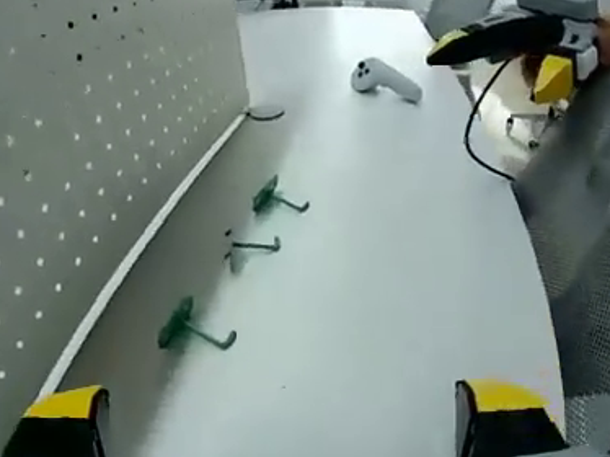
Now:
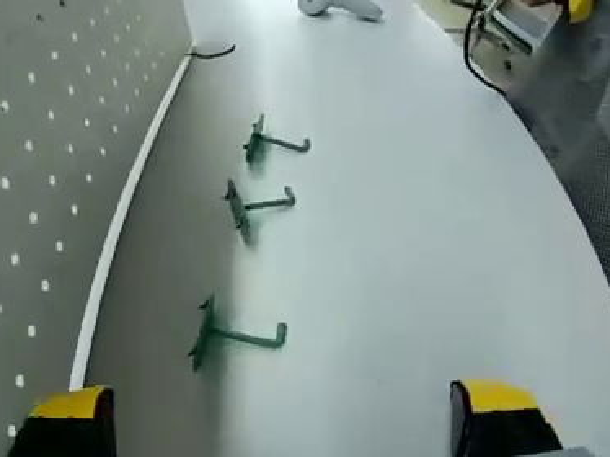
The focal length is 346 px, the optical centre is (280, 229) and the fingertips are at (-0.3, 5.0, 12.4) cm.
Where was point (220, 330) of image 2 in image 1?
[189, 326]
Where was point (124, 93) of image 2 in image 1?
[159, 134]
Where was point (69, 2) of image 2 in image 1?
[118, 47]
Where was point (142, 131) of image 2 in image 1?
[182, 172]
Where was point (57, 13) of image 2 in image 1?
[103, 56]
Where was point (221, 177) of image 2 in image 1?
[231, 220]
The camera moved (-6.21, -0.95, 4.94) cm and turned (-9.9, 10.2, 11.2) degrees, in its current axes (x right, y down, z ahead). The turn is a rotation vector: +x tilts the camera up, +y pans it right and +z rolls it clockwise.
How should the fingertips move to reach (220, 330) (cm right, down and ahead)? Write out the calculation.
Match in image 1: (189, 326)
Lens distortion: small
Corrected for the turn = (189, 326) rotated by (9.9, -10.2, -11.2) degrees = (140, 290)
Parallax in x = 140 - 220 = -80 px
Pixels from centre = 140 - 280 = -140 px
Depth = (focal length × move right - pixels from centre × move ahead) / parallax = (346 × (-6.21) - (-140) × 4.94) / (-80) = (-2148.66 - (-691.6)) / (-80) = -1457.06 / (-80) = 18.2 cm
Right of the camera ≈ -3.3 cm
Down from the camera ≈ 5.5 cm
Offset = (right, down, depth) - fingertips = (-3.3, 5.5, 18.2) - (-0.3, 5.0, 12.4) = (-3.0, 0.5, 5.8) cm
Would closing now pinch that exact spot? no
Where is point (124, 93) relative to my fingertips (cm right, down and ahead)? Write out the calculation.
Match in image 1: (159, 134)
Lens distortion: too large to triangulate
Depth by eye ≈ 23.5 cm
Right of the camera ≈ -12.1 cm
Down from the camera ≈ -10.5 cm
Offset = (right, down, depth) - fingertips = (-12.1, -10.5, 23.5) - (-0.3, 5.0, 12.4) = (-11.8, -15.5, 11.1) cm
Would closing now pinch that exact spot? no
